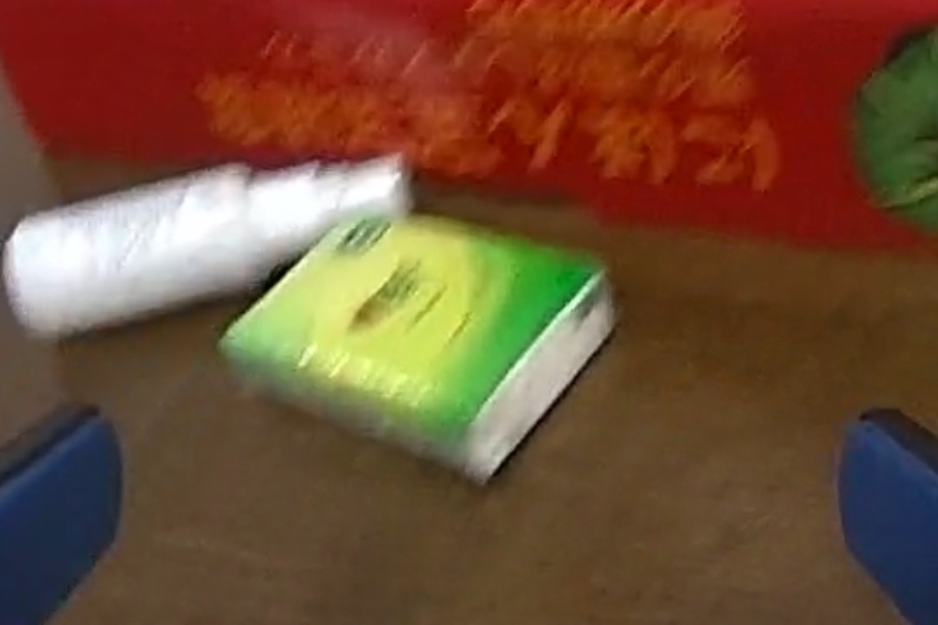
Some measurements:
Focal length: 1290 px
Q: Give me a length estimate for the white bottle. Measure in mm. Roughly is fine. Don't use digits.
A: One hundred one millimetres
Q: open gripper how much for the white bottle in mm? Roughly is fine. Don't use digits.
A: Thirty millimetres
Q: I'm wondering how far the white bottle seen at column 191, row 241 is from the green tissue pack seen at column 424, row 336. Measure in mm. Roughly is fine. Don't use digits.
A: Seventy-two millimetres
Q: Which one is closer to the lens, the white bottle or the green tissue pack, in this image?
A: The green tissue pack
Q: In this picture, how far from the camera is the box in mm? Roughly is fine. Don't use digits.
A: Two hundred seventy millimetres
